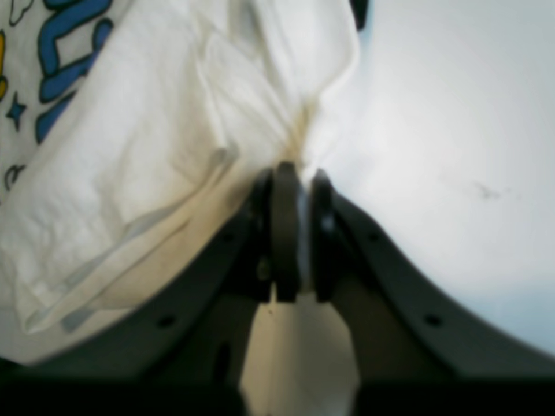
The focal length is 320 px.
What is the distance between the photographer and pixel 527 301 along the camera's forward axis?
3.33 inches

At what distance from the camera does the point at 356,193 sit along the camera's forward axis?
0.108m

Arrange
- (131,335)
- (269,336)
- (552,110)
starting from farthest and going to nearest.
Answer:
(269,336), (552,110), (131,335)

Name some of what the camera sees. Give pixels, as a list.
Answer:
- T-shirt (132, 144)

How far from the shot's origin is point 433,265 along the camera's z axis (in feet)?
0.316

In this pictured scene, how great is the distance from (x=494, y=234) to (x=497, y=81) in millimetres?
45

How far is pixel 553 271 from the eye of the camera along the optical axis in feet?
0.267

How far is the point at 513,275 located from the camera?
8.6 cm

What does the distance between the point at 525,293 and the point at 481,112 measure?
54 millimetres

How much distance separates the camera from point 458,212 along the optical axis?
0.093m

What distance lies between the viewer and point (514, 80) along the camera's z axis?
3.36 inches

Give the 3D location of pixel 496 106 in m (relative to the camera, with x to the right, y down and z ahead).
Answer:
(0.064, -0.030, 0.087)

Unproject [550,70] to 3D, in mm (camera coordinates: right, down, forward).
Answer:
(76, -38, 81)

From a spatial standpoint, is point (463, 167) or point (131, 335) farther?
point (463, 167)

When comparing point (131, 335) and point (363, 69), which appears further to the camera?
point (363, 69)

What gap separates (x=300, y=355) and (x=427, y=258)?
0.197ft

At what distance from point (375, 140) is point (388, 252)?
0.152 ft

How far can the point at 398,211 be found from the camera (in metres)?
0.102
